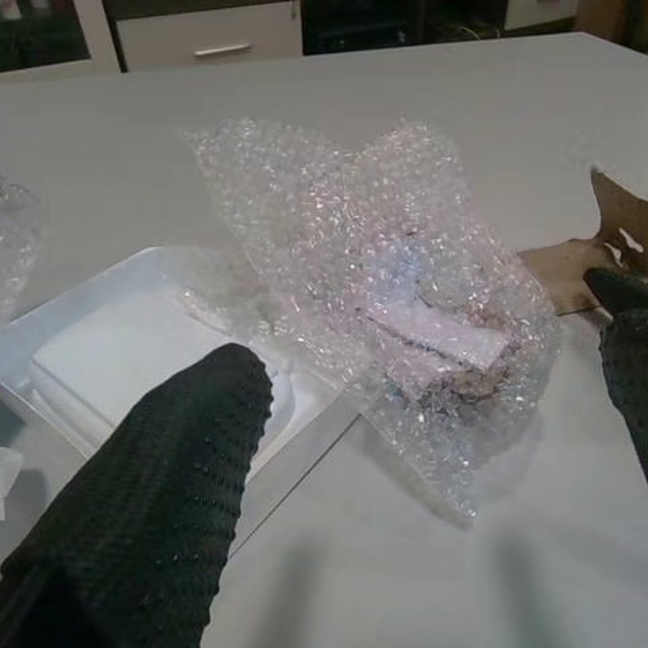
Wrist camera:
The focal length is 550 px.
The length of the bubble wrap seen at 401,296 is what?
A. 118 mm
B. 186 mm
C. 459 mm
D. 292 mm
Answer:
B.
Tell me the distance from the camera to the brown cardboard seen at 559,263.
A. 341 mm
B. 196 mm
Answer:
A.
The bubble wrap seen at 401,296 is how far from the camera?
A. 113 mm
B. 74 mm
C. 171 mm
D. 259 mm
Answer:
D.
